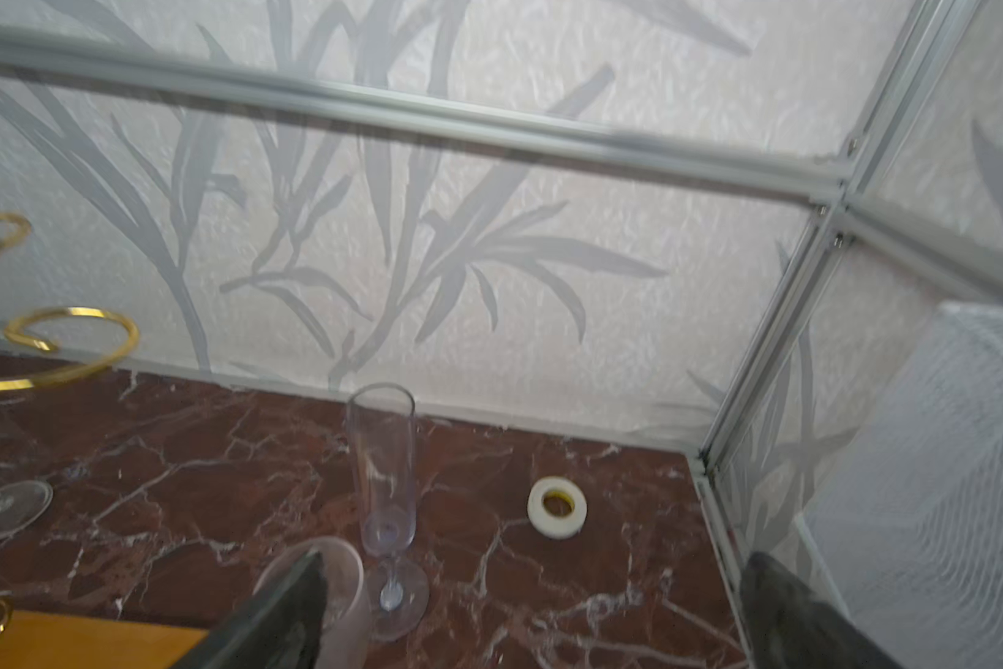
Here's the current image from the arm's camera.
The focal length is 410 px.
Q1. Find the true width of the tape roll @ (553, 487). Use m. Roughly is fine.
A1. The tape roll @ (553, 487): about 0.07 metres.

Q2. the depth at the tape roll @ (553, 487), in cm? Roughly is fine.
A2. 53 centimetres, roughly.

